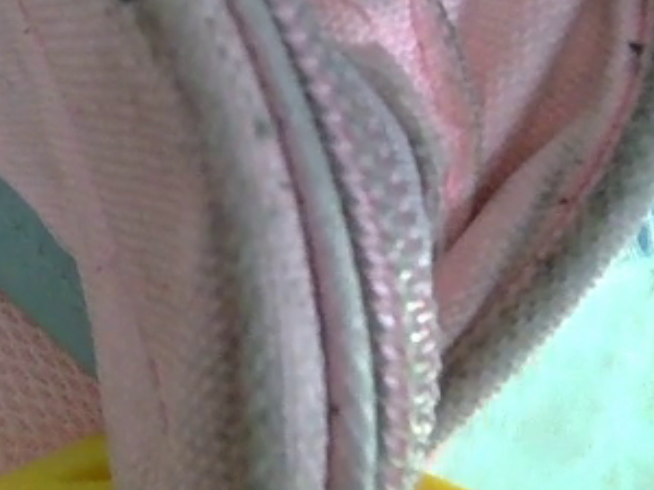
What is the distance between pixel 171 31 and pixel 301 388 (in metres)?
0.02

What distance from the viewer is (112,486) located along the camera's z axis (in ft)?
0.25

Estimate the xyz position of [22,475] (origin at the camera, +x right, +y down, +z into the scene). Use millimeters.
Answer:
(-28, 21, 78)

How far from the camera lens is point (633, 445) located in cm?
26.8

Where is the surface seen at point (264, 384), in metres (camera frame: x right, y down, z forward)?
(-0.004, 0.008, 0.050)

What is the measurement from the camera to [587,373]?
260 millimetres

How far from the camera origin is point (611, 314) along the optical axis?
0.879 ft

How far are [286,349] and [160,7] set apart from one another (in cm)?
2.2

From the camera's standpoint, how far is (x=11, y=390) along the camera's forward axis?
0.10 meters

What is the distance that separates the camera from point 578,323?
10.25 inches

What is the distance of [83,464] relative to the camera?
3.23 inches

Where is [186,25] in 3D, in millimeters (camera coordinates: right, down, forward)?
(-8, -13, 50)

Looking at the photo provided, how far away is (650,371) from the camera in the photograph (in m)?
0.28

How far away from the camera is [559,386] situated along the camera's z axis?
0.25 m
